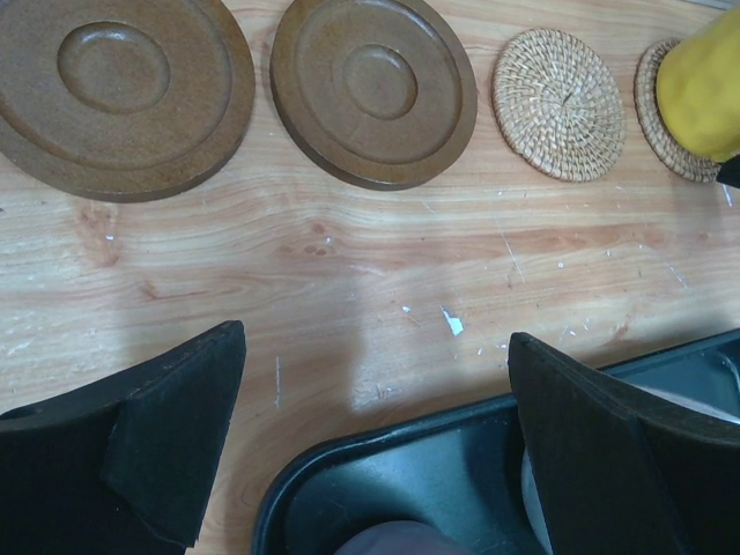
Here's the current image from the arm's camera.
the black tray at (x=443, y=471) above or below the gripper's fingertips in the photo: Below.
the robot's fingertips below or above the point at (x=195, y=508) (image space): Above.
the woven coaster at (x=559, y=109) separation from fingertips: 20 centimeters.
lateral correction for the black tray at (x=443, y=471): Right.
